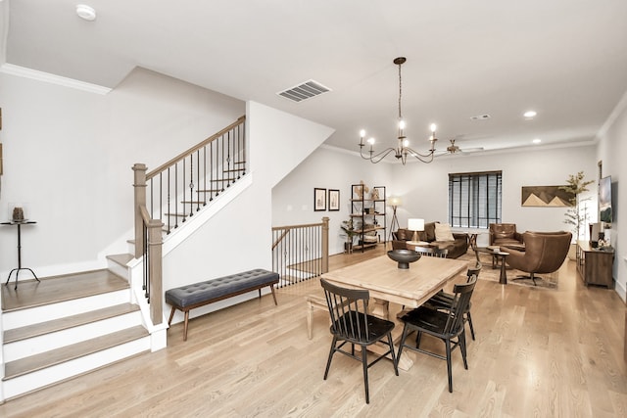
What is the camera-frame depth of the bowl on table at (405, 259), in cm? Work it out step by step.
Edges: (387, 255), (421, 255)
Actual span across the view ≈ 36.8 cm
Apparent span = 421 - 387 = 34 px
Focal length ≈ 290 px
Distance = focal length · actual span / apparent span = 290 · 36.8 / 34 = 313.9 cm
